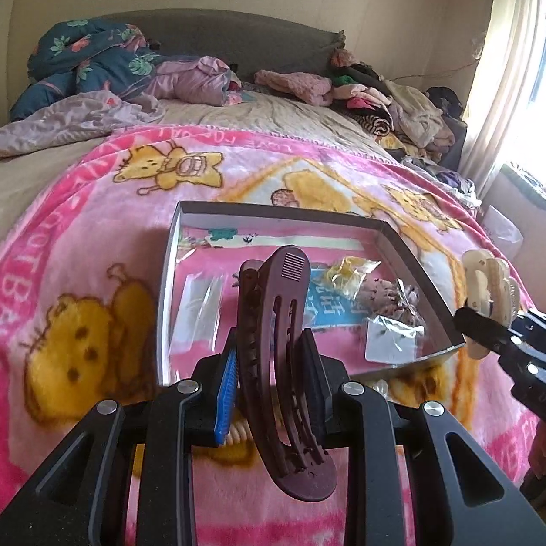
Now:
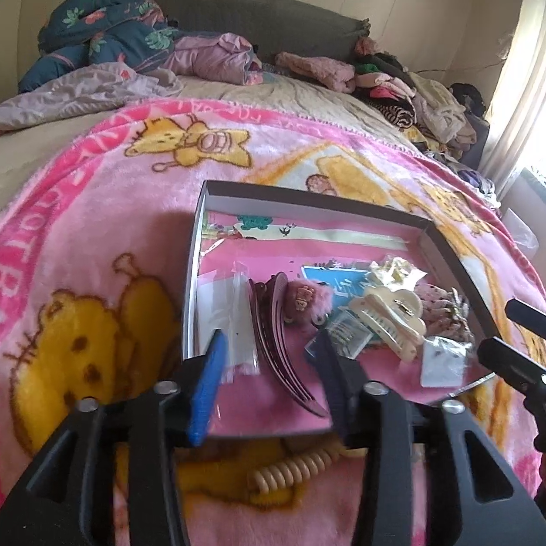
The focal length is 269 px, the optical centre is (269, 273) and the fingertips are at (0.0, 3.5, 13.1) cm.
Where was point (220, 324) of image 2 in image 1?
[191, 313]
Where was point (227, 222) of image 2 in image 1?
[199, 235]
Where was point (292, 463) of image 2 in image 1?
[246, 422]
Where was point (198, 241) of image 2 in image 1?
[174, 251]
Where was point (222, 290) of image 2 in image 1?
[194, 289]
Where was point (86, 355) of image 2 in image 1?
[87, 340]
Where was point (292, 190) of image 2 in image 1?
[256, 205]
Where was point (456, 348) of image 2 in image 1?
[405, 330]
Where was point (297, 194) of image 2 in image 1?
[260, 208]
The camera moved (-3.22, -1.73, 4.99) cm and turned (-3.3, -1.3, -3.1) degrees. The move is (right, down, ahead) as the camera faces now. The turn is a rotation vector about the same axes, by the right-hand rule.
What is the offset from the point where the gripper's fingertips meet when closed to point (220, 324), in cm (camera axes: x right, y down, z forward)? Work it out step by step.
Match in image 1: (191, 313)
Lens distortion: small
Without the rotation = (191, 313) rotated by (3.3, 1.3, 3.1) degrees = (196, 293)
Parallax in y = 293 - 324 = -31 px
Pixels from centre = 293 - 273 = 20 px
Depth = (focal length × move down - pixels from centre × move ahead) / parallax = (269 × (-1.73) - 20 × 4.99) / (-31) = (-465.37 - 99.8) / (-31) = -565.17 / (-31) = 18.2 cm
Right of the camera = (x - centre x) × depth / focal length = (220 - 269) × 18.2 / 269 = -3.3 cm
Down from the camera = (y - centre y) × depth / focal length = (324 - 273) × 18.2 / 269 = 3.5 cm
From the fingertips = (right, down, depth) - fingertips = (-3.3, 3.5, 18.2) - (0.0, 3.5, 13.1) = (-3.3, 0.0, 5.1) cm
Between the fingers? no
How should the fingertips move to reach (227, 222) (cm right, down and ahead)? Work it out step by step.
Match in image 1: (199, 235)
Lens distortion: too large to triangulate
Depth by eye ≈ 26.9 cm
Right of the camera = (x - centre x) × depth / focal length = (227 - 269) × 26.9 / 269 = -4.2 cm
Down from the camera = (y - centre y) × depth / focal length = (222 - 273) × 26.9 / 269 = -5.1 cm
From the fingertips = (right, down, depth) - fingertips = (-4.2, -5.1, 26.9) - (0.0, 3.5, 13.1) = (-4.2, -8.6, 13.8) cm
Between the fingers? no
